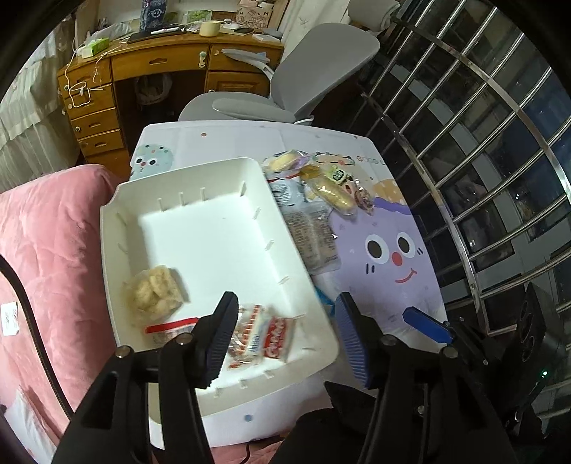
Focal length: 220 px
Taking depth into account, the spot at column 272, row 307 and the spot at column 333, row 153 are 0.415 m apart.
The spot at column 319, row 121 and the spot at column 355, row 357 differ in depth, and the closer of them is the spot at column 355, row 357.
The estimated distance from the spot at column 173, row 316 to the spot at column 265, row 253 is 0.178 m.
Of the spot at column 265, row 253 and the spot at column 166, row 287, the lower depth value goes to the spot at column 166, row 287.
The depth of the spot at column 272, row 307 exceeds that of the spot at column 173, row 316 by 0.049 m.
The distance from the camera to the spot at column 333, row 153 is 0.530 m.
